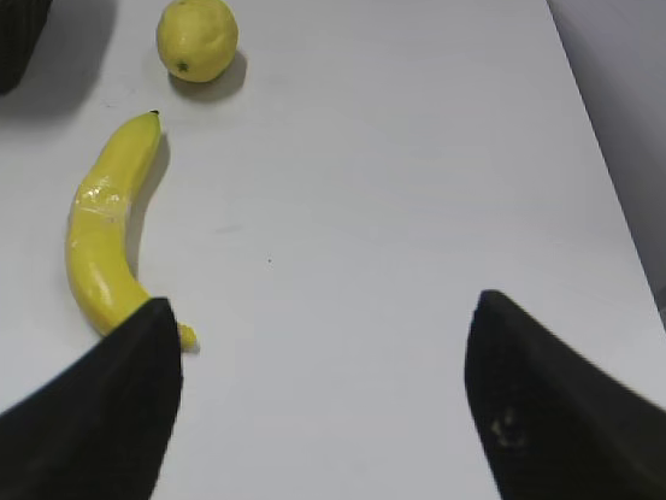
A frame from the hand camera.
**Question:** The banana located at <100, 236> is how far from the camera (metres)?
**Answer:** It's about 0.358 metres away.

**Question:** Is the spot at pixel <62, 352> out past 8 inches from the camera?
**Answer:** yes

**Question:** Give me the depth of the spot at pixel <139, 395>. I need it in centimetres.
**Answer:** I'd say 9.7 centimetres.

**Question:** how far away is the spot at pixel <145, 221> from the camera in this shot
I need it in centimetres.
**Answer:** It's roughly 41.8 centimetres from the lens.

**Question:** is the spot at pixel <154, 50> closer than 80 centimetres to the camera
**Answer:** yes

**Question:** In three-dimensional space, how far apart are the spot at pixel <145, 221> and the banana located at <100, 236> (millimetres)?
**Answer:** 62 millimetres

